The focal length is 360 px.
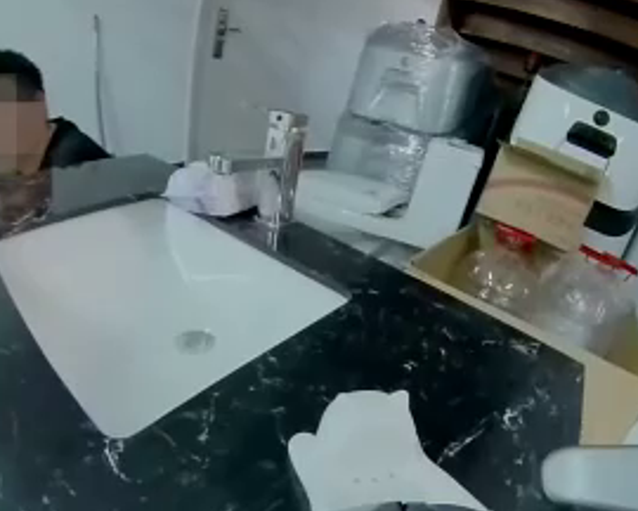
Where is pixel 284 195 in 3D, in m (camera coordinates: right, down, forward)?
(-0.053, -0.092, 0.566)

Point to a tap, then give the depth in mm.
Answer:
(275, 169), 538 mm

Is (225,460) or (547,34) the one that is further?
(547,34)

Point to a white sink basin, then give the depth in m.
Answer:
[176,313], 0.362 m

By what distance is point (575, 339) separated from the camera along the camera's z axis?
76.5 cm

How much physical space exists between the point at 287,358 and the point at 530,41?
8.328 feet

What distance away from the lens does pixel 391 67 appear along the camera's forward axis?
1.434 m

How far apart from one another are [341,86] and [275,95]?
2.906ft

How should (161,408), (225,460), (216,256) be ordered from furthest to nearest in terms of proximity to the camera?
(216,256) > (161,408) > (225,460)

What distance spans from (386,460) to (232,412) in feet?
0.418

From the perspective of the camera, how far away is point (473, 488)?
0.204 meters

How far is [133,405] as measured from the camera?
248 millimetres

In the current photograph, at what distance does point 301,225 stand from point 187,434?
1.365 feet

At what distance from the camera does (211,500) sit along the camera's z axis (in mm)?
187

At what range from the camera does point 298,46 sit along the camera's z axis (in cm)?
298.6

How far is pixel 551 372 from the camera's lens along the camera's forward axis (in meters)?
0.340

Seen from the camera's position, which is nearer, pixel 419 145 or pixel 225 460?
pixel 225 460

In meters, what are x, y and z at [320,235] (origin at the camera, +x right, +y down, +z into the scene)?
(0.001, -0.032, 0.581)

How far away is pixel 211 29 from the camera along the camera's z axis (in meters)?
2.382
